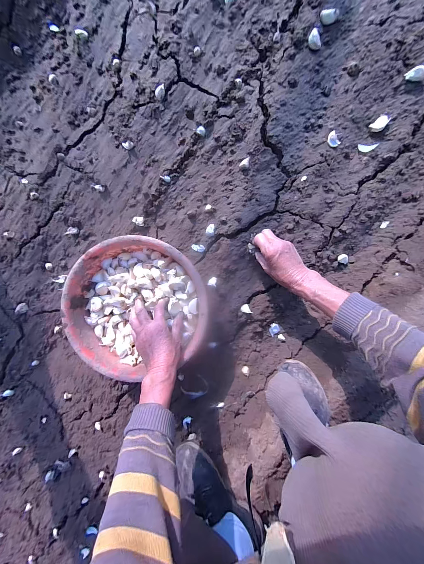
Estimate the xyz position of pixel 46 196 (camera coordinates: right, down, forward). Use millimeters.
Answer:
(-383, -197, 515)

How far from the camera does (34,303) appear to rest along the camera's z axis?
1.841 feet

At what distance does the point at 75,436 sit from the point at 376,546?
2.337ft

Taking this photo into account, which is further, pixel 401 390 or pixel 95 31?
pixel 95 31

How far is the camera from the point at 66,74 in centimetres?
50.5

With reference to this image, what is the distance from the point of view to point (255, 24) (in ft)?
1.545

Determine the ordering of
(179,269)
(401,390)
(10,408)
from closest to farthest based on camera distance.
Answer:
(401,390) < (179,269) < (10,408)

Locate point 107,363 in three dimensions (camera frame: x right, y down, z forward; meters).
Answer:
(-0.216, 0.171, 0.461)

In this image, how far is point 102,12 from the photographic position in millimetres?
471

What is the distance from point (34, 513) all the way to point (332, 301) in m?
1.032

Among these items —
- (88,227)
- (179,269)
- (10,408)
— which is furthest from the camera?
(10,408)

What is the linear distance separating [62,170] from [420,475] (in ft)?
2.326

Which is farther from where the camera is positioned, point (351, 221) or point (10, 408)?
point (10, 408)

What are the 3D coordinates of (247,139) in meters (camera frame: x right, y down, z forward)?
(0.077, -0.308, 0.480)

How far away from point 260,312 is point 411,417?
30.2 centimetres

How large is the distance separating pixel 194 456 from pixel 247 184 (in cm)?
64.8

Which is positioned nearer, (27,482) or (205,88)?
(205,88)

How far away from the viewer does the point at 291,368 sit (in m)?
0.471

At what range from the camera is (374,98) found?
471mm

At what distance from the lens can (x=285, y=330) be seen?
538 mm

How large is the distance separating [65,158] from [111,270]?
0.284 meters

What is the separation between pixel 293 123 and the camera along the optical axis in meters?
0.473

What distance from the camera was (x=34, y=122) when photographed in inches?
20.29
